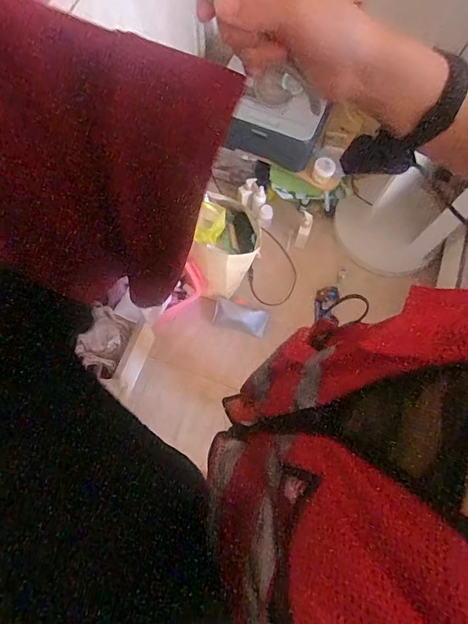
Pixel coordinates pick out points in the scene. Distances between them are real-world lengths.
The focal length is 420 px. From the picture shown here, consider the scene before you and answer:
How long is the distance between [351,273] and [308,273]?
0.157 meters

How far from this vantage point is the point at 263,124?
1268 mm

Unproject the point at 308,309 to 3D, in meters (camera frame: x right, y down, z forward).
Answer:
(0.275, -0.009, 1.580)

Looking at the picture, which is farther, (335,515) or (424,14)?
(424,14)

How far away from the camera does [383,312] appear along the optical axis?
61.94 inches

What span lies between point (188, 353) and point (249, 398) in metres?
0.856

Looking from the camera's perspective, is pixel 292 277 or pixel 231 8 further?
pixel 292 277

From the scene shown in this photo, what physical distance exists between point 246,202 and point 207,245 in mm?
308

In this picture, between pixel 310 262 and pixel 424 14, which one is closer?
pixel 424 14

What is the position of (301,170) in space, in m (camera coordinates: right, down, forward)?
(0.226, -0.474, 1.412)

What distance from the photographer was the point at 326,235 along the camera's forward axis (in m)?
1.572

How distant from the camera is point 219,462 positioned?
1.726 ft

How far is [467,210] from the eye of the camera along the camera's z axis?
4.398 feet

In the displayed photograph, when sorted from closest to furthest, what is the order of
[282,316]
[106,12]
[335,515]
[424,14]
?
[335,515] < [106,12] < [424,14] < [282,316]

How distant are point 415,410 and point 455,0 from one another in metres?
1.302

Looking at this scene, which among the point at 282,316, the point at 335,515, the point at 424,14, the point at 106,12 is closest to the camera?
the point at 335,515

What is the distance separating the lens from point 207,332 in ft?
4.762

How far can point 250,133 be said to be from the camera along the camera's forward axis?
131.7 centimetres

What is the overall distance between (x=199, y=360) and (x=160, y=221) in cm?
85.1

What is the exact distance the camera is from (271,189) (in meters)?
1.536

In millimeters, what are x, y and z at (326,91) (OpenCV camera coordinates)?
(71, -168, 321)

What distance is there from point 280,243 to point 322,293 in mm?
250

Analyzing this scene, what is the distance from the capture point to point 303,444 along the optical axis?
0.342 meters
